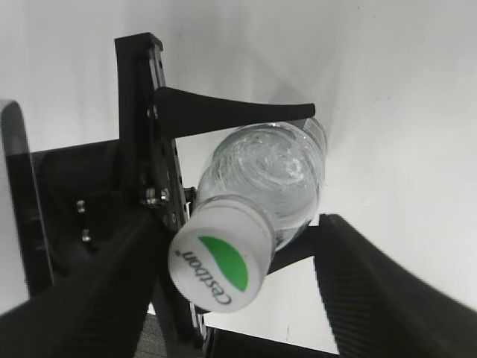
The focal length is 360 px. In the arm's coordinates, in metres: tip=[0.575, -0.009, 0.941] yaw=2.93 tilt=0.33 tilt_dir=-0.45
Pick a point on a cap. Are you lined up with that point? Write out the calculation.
Cap: at (221, 256)
Spot straight below the gripper: (236, 242)
Gap right in the image ≈ 0.000 m
Gap up in the image ≈ 0.002 m
Image right, in the arm's axes = (cos(yaw), sin(yaw)) = (cos(2.93), sin(2.93)) = (-0.978, 0.210)
Image up, in the arm's axes = (-sin(yaw), cos(yaw)) = (-0.210, -0.978)
Move = gap right * image right + gap up * image up = 0.000 * (-0.978, 0.210) + 0.002 * (-0.210, -0.978) = (0.000, -0.002) m
New position = tip + move = (0.575, -0.009) + (0.000, -0.002) = (0.575, -0.011) m
Distance to move = sqrt(0.000^2 + (-0.002)^2) = 0.002 m
Lined up (within 0.02 m)? 0.002 < 0.02, so yes
